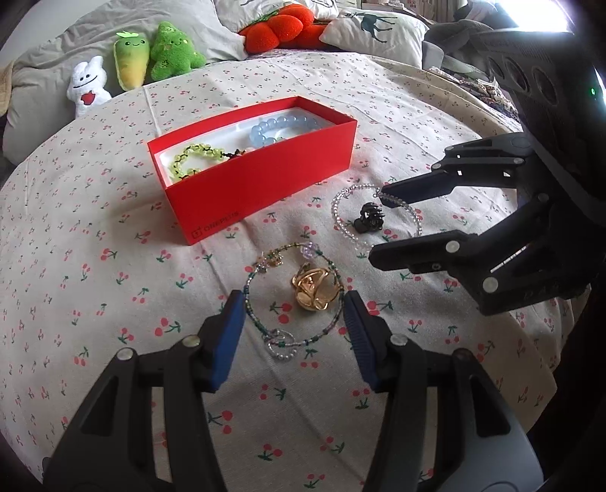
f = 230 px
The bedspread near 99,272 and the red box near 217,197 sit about 12 centimeters from each other.
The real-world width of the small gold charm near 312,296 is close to 3 centimeters.
